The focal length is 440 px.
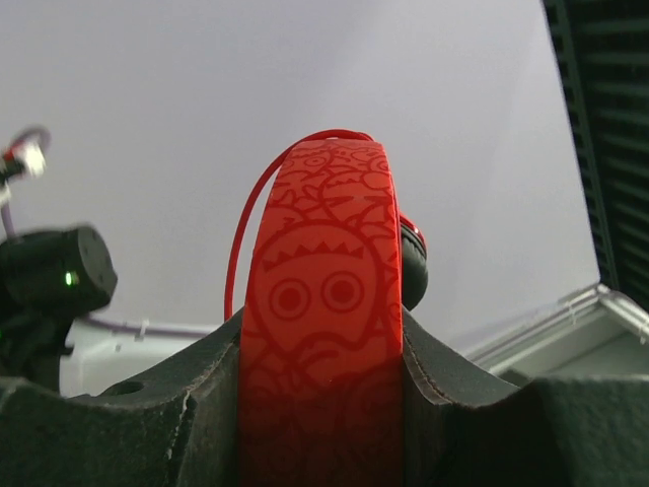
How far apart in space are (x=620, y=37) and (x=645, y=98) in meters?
0.309

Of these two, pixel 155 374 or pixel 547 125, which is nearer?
pixel 155 374

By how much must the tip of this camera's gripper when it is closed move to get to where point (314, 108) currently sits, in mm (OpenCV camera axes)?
(-15, -230, 535)

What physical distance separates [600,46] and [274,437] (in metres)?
2.615

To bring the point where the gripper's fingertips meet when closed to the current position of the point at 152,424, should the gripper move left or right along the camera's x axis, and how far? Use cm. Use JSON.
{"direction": "left", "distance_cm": 2.1}

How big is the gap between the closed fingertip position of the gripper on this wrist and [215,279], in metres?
0.669

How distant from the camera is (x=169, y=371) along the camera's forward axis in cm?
8.5

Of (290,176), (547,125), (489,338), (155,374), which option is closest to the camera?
(155,374)

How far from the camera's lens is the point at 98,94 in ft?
2.130

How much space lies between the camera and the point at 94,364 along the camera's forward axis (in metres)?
0.391

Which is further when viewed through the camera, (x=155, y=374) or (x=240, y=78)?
(x=240, y=78)

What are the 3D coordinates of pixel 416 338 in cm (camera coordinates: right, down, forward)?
(2.2, 2.2, 10.1)

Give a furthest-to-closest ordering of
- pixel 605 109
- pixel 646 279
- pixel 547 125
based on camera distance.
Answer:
1. pixel 646 279
2. pixel 605 109
3. pixel 547 125

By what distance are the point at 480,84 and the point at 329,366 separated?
0.703 m

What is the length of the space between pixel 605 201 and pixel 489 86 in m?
2.355

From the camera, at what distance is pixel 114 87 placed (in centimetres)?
64.7

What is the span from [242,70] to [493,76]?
390 millimetres

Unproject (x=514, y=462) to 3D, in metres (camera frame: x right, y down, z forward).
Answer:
(0.017, 0.020, 0.038)

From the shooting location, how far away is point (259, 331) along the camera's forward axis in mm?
99

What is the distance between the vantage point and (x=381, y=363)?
0.094m

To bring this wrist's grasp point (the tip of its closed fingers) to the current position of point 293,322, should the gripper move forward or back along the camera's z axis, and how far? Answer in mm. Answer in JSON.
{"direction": "back", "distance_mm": 51}

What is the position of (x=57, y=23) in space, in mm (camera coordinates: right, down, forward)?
(-361, -297, 610)

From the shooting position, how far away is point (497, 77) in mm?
688

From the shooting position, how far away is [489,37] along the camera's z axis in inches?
26.08

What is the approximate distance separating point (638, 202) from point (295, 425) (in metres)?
2.825

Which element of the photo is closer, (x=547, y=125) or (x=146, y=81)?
(x=146, y=81)

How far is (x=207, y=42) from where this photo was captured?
2.086 ft
